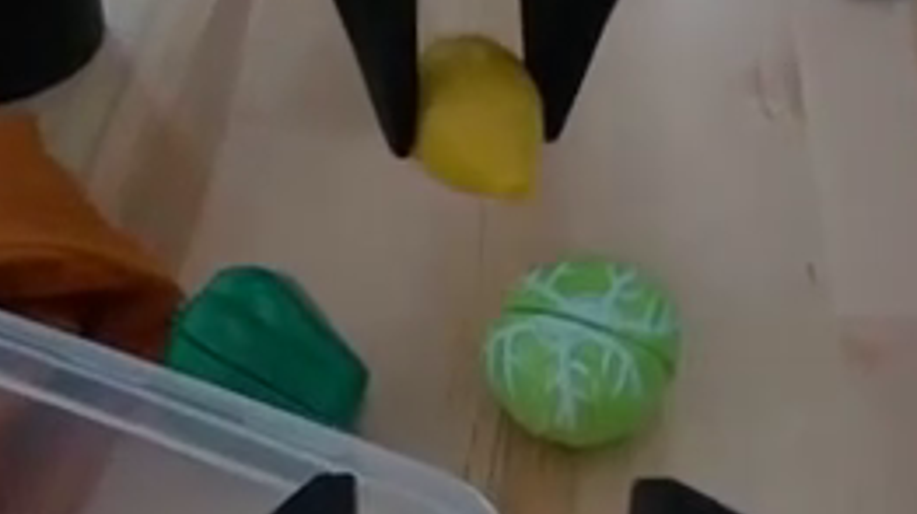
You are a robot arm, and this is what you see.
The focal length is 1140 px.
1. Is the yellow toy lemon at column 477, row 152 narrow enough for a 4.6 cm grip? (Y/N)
Y
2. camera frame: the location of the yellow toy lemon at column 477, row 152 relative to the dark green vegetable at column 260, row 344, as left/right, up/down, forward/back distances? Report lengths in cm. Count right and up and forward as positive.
+5.8, +5.4, +2.4
